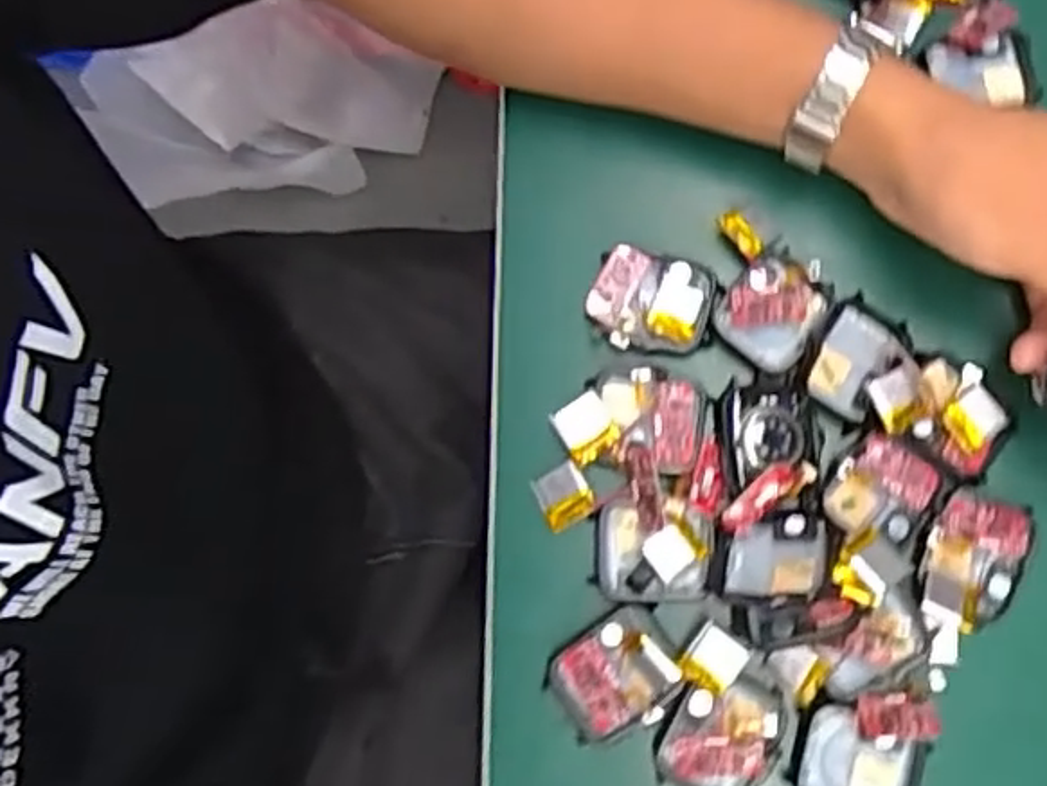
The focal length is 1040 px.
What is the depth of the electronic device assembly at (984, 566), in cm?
38.2
